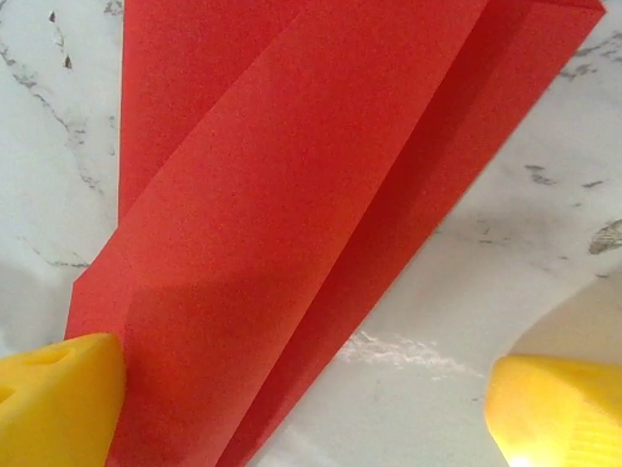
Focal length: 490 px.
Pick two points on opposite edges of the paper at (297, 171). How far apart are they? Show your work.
Real size: about 7.2 cm
Edge pixels: (124, 34), (407, 259)
Apparent size = sqrt((407 - 124)^2 + (259 - 34)^2) = 362 px
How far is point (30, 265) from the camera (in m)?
0.128
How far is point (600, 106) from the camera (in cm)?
7.3
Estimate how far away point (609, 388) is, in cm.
6.9
